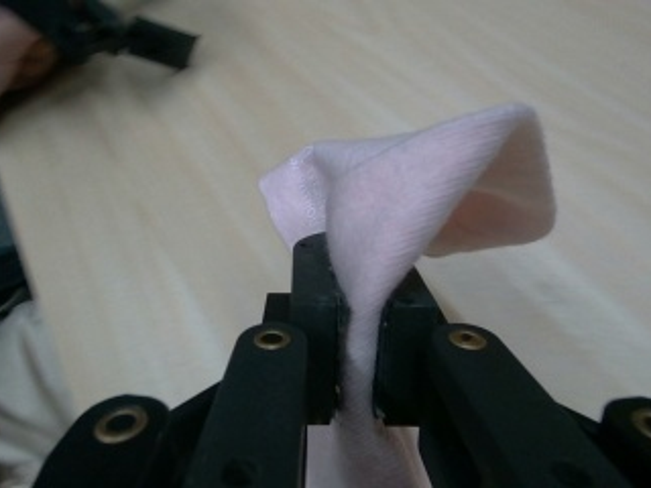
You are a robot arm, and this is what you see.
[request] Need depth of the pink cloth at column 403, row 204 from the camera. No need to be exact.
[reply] 80mm
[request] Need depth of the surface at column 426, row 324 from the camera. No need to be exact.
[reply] 77mm
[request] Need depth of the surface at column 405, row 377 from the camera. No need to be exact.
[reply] 79mm
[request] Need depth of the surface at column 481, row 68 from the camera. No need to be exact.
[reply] 238mm
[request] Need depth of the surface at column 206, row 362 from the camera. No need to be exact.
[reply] 192mm
